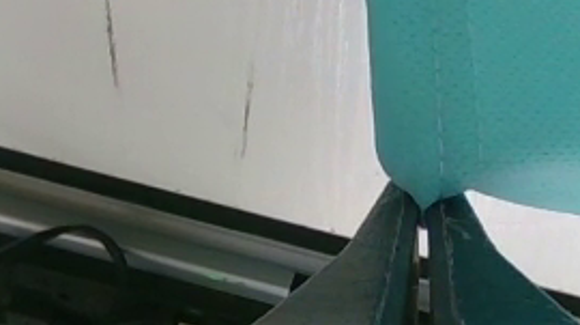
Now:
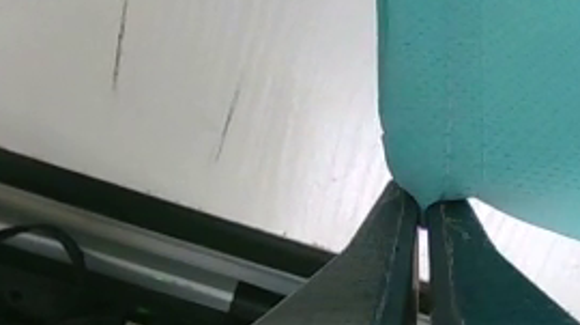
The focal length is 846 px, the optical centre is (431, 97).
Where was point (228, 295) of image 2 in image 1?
[284, 292]
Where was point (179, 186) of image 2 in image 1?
[208, 184]
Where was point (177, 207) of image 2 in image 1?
[212, 204]
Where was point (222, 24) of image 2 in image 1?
[218, 9]
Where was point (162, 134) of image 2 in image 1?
[178, 131]
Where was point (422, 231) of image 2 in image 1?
on the gripper
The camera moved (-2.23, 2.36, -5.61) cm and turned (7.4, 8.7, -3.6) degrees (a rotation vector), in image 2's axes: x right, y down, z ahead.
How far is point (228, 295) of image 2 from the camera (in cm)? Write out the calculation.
In image 1: (284, 292)
Lens distortion: small
With the camera's turn undone = (284, 292) rotated by (-7.4, -8.7, 3.6) degrees = (121, 407)
Shift in y = 407 − 295 = 112 px
Pixels from centre = 407 − 97 = 310 px
Depth = (focal length × move down − pixels from centre × move ahead) ÷ shift = (846 × 2.36 − 310 × (-5.61)) ÷ 112 = (1996.56 − (-1739.1)) ÷ 112 = 3735.66 ÷ 112 = 33.4 cm
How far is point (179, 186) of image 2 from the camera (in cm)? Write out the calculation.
In image 1: (208, 184)
Lens distortion: small
With the camera's turn undone = (208, 184) rotated by (-7.4, -8.7, 3.6) degrees = (48, 285)
Shift in x = 48 − 179 = -131 px
Pixels from centre = 48 − 431 = -383 px
Depth = (focal length × move right − pixels from centre × move ahead) ÷ shift = (846 × (-2.23) − (-383) × (-5.61)) ÷ (-131) = (-1886.58 − 2148.63) ÷ (-131) = -4035.21 ÷ (-131) = 30.8 cm
